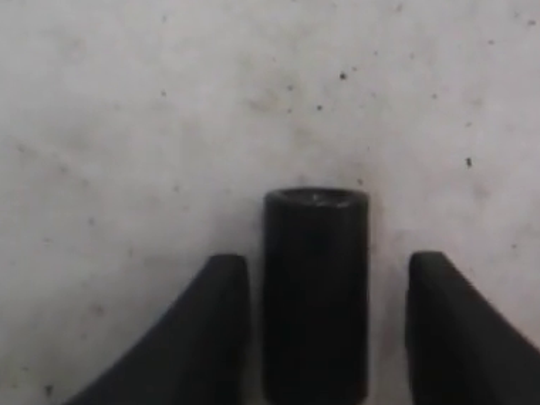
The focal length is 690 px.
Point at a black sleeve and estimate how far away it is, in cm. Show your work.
Position in the image: (316, 299)
Edges: (262, 301), (368, 301)
Size in pixels = 368 - 262 = 106 px
Real size ≈ 1.8 cm
Distance from the camera = focal length × real size / size in pixels = 690 × 1.8 / 106 = 11.7 cm
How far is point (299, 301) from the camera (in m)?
0.111
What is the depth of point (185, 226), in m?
0.122
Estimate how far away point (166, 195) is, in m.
0.121
